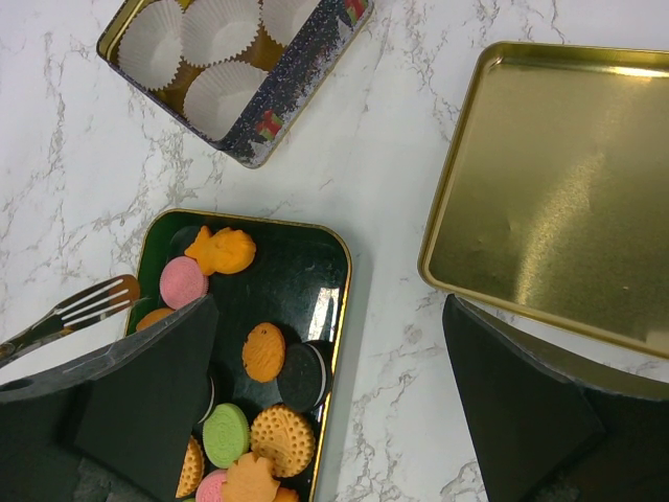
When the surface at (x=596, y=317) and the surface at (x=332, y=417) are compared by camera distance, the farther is the surface at (x=332, y=417).
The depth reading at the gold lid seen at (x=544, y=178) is 0.262 m.
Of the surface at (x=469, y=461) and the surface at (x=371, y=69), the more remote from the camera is the surface at (x=371, y=69).
